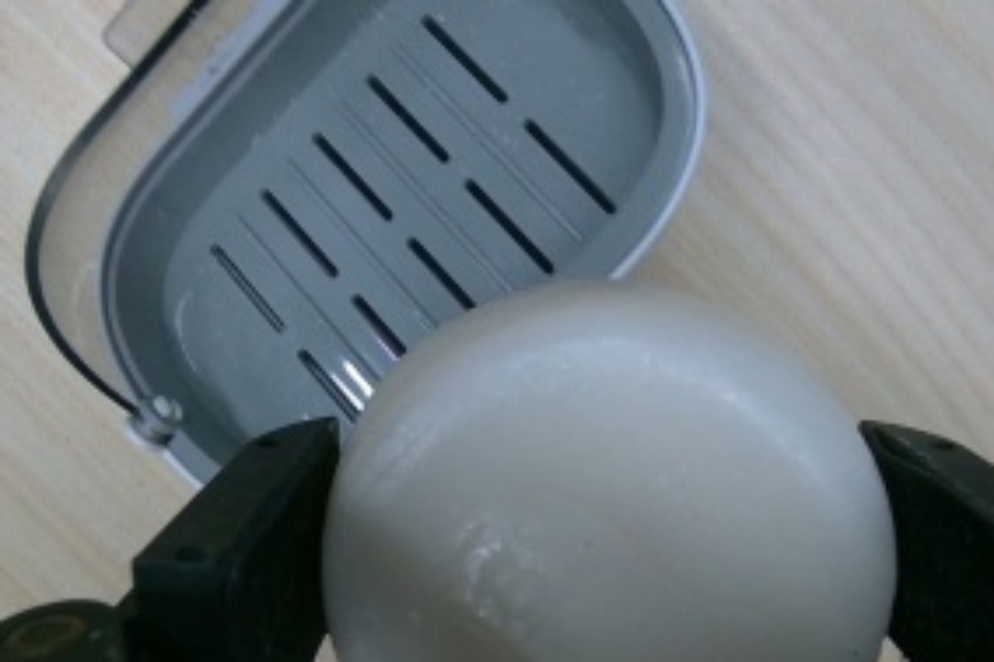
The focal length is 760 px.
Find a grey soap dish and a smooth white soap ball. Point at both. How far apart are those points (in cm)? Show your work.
Grey soap dish: pixel (348, 166), depth ≈ 15.9 cm
Smooth white soap ball: pixel (610, 520), depth ≈ 7.2 cm
Gap across the image ≈ 7.7 cm
Depth gap = 15.9 − 7.2 = 8.7 cm
Straight-line distance = √(gap across the image² + depth gap²) = √(7.7² + 8.7²) = 11.6 cm
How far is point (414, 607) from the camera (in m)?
0.075
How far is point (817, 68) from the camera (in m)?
0.180
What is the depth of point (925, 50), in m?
0.179
